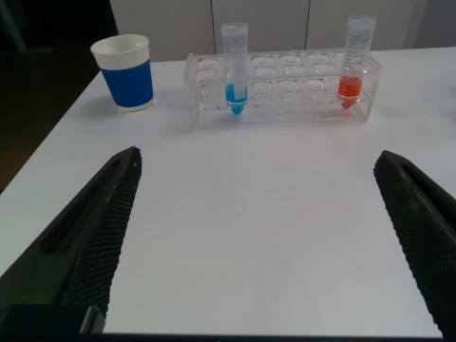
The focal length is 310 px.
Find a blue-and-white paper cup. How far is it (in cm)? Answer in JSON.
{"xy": [122, 53], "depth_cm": 39.4}
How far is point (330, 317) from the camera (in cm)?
21.8
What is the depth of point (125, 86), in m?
0.431
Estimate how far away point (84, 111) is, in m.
0.471
